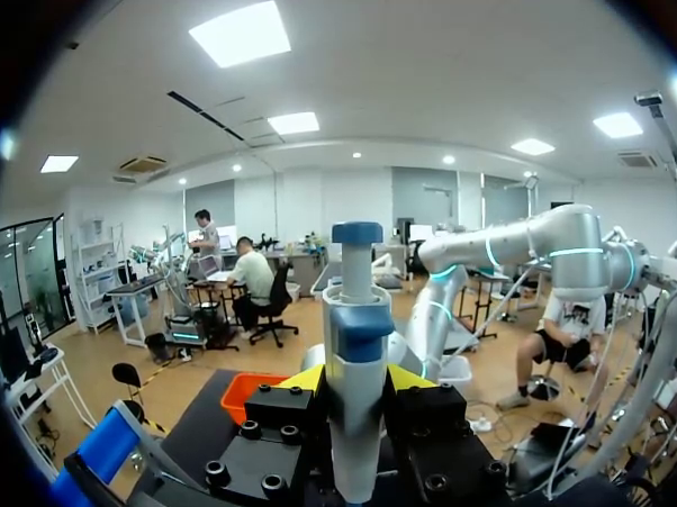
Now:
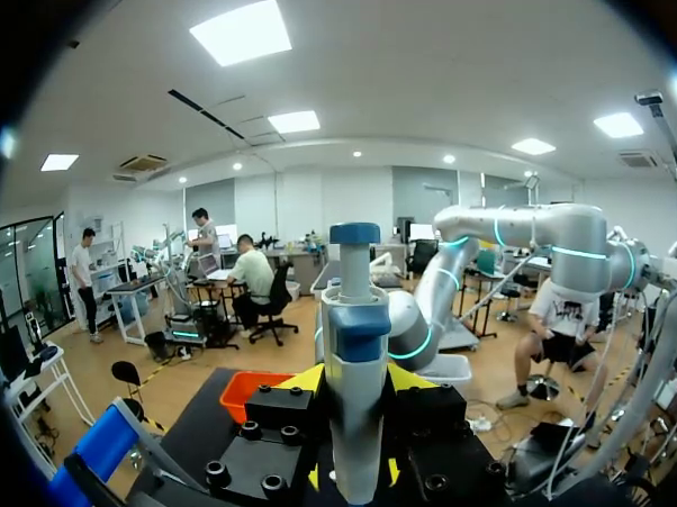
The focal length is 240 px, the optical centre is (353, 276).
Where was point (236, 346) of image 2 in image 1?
[236, 348]
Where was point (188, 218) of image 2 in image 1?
[189, 219]
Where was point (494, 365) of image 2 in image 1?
[494, 366]
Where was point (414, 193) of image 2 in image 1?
[414, 194]
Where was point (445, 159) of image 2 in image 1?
[445, 159]
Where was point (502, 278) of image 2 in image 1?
[501, 279]
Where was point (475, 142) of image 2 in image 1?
[474, 142]
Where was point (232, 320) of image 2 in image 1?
[232, 322]
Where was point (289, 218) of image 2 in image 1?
[289, 219]
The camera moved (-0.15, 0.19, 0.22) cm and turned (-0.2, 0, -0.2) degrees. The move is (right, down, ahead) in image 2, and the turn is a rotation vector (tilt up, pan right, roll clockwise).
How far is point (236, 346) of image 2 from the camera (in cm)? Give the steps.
Match in image 1: (236, 348)
Lens distortion: too large to triangulate
Depth: about 230.8 cm
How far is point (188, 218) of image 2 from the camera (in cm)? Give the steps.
Match in image 1: (189, 219)
Lens distortion: too large to triangulate
Depth: about 513.2 cm
